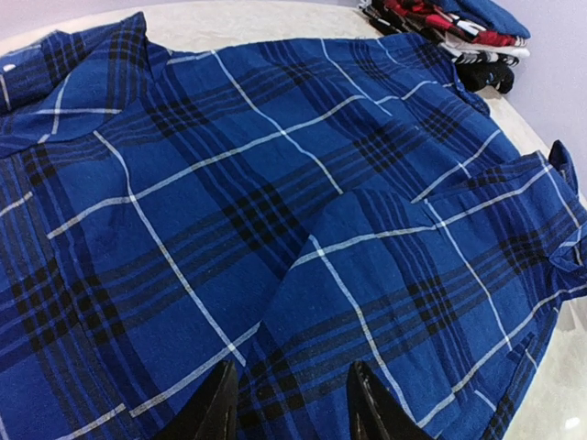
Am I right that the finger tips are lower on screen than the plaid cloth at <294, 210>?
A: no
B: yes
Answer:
B: yes
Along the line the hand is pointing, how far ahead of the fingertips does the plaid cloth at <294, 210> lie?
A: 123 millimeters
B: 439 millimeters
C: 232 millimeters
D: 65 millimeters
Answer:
A: 123 millimeters
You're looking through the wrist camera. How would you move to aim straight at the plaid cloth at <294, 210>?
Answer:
1 millimeter right, 5 millimeters up
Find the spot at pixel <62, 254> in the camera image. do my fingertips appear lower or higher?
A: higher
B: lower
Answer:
B: lower
